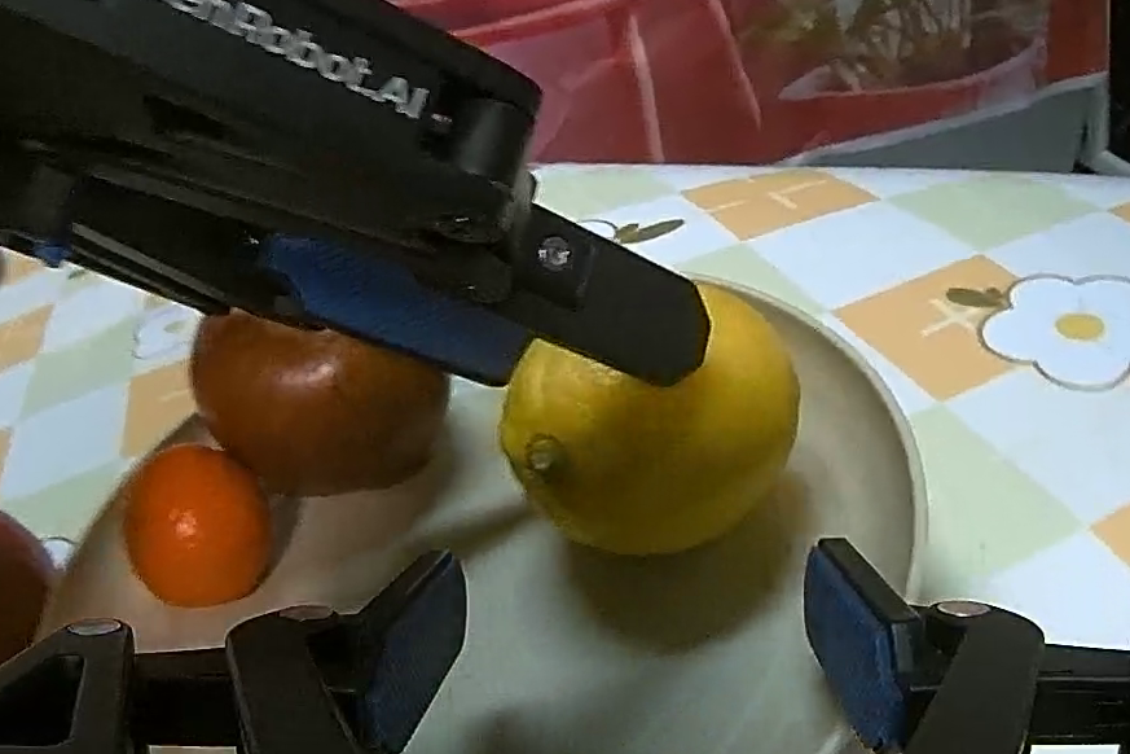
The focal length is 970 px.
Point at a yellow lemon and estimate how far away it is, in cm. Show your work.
Pixel: (632, 467)
Edge pixels: (518, 477), (796, 382)
Size in pixels = sqrt((796 - 518)^2 + (477 - 382)^2) = 294 px
Real size: about 5.4 cm
Depth = focal length * real size / size in pixels = 970 * 5.4 / 294 = 17.8 cm
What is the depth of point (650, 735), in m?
0.166
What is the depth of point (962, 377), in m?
0.240
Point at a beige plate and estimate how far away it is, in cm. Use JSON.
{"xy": [611, 695], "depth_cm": 17.6}
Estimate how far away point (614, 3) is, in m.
0.884
